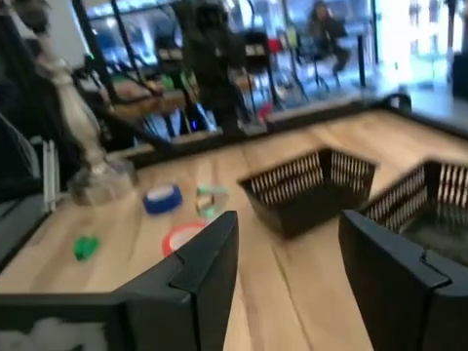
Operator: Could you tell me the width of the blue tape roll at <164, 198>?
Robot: ~5.8 cm.
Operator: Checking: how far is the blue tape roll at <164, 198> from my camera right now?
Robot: ~49.7 cm.
